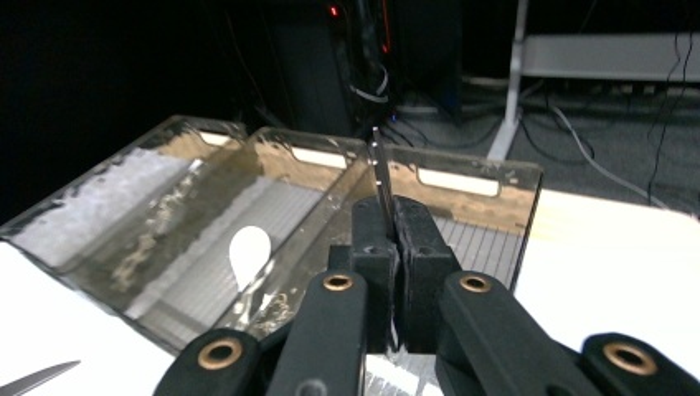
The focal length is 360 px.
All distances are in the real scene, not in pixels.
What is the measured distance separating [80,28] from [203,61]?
0.447 metres

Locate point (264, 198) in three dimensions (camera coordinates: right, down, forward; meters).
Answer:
(-0.110, -0.001, 0.471)

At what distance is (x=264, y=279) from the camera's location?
28.5 centimetres

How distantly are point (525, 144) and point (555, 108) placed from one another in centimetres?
31.6

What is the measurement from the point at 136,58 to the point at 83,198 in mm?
659

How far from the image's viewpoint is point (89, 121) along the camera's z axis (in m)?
0.822

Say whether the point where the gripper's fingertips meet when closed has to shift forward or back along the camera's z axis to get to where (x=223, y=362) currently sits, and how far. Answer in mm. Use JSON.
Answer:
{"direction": "back", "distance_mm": 60}

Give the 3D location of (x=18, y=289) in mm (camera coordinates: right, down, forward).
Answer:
(-401, 110, 433)

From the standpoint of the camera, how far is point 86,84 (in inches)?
32.25

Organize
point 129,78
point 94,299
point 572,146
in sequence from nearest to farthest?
point 94,299
point 129,78
point 572,146

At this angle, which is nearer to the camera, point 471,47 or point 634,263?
point 634,263

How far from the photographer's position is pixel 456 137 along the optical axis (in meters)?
1.657

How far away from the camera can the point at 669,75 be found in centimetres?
126.9

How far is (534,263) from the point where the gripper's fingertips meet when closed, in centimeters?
26.9

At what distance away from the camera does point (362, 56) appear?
1695 millimetres

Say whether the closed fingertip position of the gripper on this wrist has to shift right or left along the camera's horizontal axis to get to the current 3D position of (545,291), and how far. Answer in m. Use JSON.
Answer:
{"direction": "right", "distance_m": 0.158}

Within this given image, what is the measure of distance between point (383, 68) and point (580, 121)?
91.6 centimetres

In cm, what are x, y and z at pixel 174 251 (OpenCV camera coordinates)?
(-18.8, 5.6, 38.4)

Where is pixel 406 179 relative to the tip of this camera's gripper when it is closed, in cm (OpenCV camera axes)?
(5.5, -3.1, 28.3)

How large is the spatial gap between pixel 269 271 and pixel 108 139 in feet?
2.644

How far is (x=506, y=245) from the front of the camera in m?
0.345

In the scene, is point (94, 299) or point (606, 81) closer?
point (94, 299)

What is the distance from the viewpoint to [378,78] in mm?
1745

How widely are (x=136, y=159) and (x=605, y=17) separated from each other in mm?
1815

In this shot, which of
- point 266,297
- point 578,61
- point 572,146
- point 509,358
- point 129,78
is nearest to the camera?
point 509,358

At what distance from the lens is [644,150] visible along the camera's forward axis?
4.500 ft

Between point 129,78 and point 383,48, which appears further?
point 383,48
